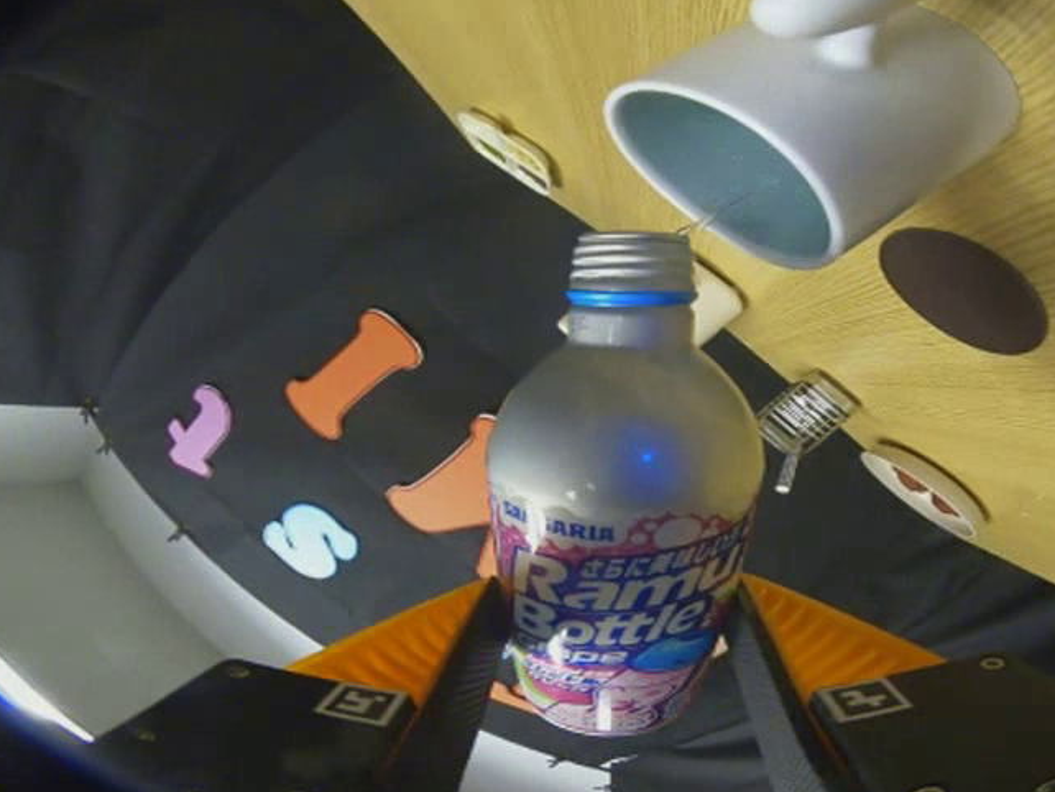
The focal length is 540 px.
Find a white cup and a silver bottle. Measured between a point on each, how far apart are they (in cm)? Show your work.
White cup: at (833, 114), depth: about 8.5 cm
Silver bottle: at (625, 475), depth: about 10.0 cm
Offset in the image plane: about 9.1 cm
Depth offset = 10.0 - 8.5 = 1.5 cm
Distance = sqrt(offset in the image plane^2 + depth offset^2) = sqrt(9.1^2 + 1.5^2) = 9.2 cm
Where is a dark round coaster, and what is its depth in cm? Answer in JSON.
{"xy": [962, 290], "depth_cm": 22.5}
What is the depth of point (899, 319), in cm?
31.3
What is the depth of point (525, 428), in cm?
10.9
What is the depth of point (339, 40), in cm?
68.2
